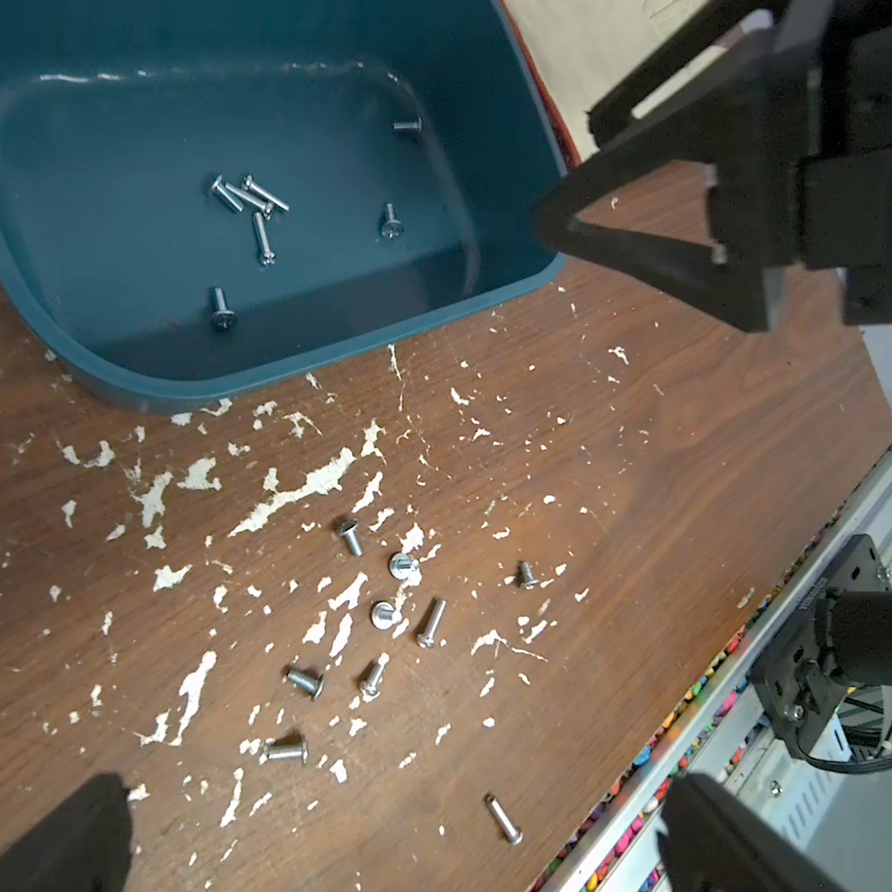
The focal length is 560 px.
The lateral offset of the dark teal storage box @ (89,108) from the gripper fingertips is 12.5cm to the left.
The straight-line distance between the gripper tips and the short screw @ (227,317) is 20.0cm.
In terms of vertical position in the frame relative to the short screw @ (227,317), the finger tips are further down.
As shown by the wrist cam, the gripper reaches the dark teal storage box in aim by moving up.
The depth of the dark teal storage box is 23.1cm.
